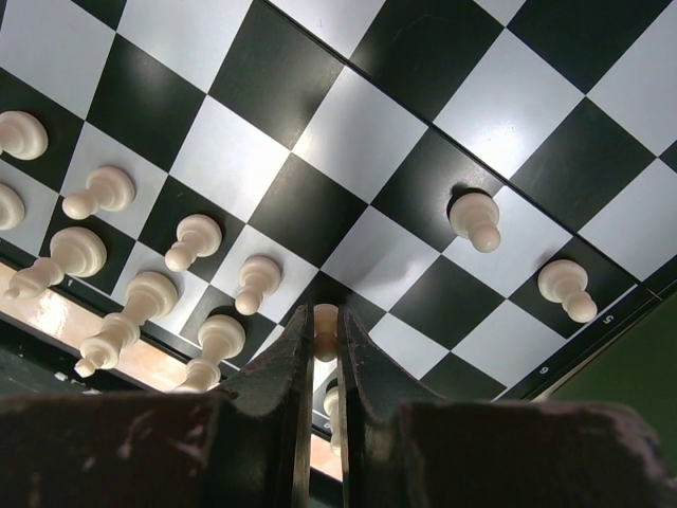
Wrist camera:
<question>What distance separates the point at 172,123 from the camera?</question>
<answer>About 0.135 metres.</answer>
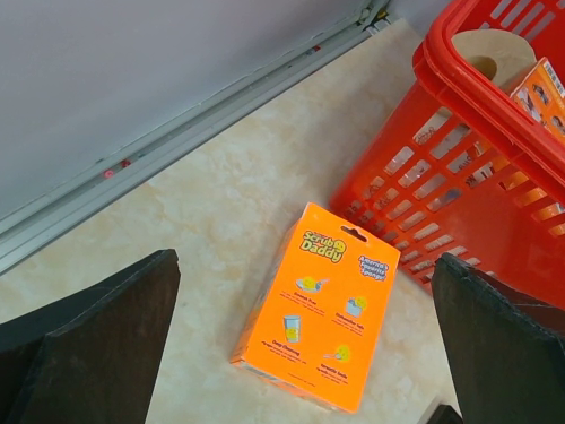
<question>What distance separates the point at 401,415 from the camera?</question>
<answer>About 0.399 metres.</answer>
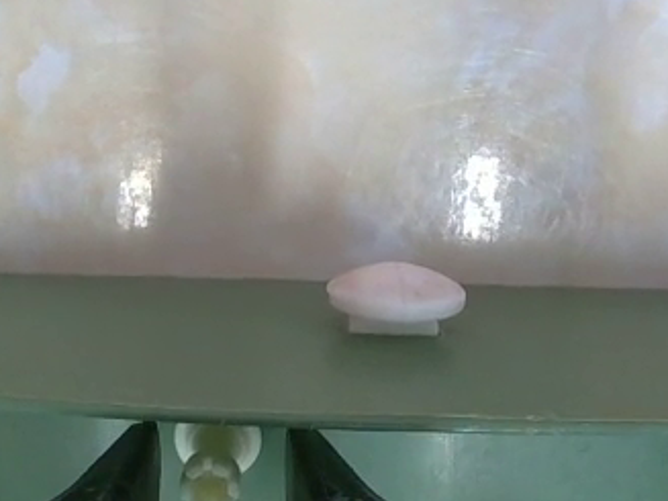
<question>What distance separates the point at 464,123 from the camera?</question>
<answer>About 0.160 metres.</answer>
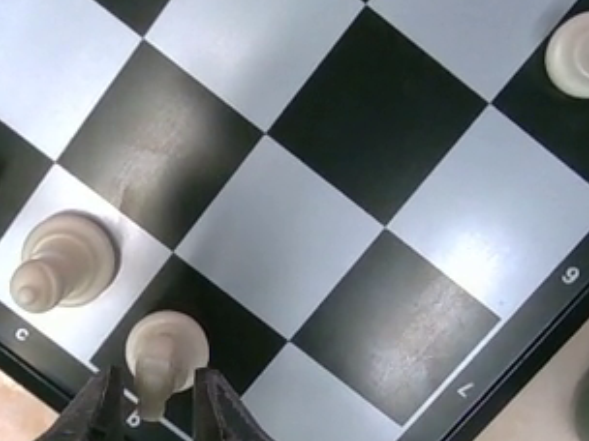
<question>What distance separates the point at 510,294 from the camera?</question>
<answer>About 0.166 metres.</answer>
